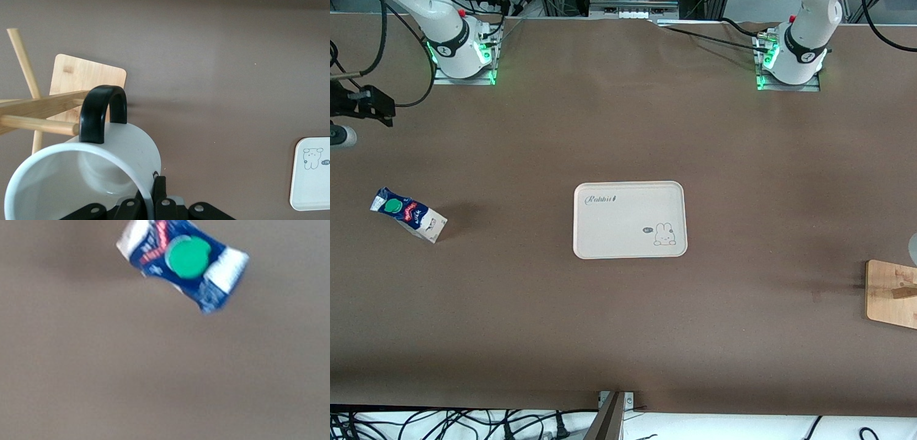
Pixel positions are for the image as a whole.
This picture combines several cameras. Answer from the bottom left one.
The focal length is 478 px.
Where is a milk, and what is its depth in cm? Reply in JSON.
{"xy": [184, 261], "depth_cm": 40.2}
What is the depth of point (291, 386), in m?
0.666
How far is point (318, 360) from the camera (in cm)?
65.5
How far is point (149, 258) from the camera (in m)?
0.422
